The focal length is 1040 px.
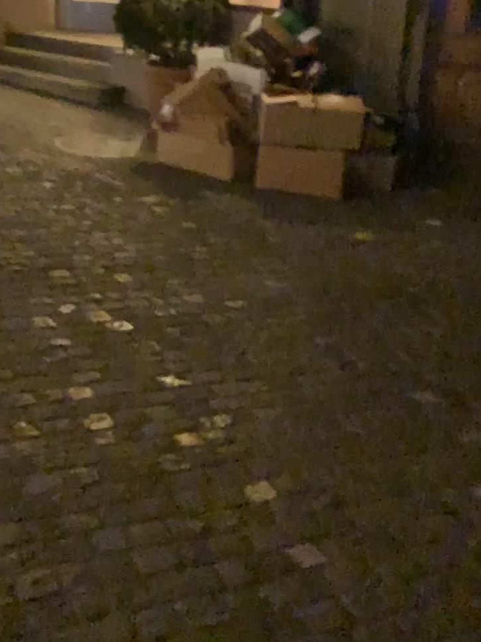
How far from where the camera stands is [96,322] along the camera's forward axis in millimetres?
3852

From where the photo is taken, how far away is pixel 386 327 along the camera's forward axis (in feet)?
13.8

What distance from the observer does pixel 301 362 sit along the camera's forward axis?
3754mm

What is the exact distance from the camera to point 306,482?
9.56 ft

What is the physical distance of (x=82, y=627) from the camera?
2.21 meters

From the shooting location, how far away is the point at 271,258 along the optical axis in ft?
16.0

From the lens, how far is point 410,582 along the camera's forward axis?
8.20 ft

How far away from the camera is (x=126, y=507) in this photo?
8.78 feet

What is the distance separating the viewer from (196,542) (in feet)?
8.41

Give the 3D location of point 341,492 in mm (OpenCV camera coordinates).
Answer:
(268, 455, 2880)
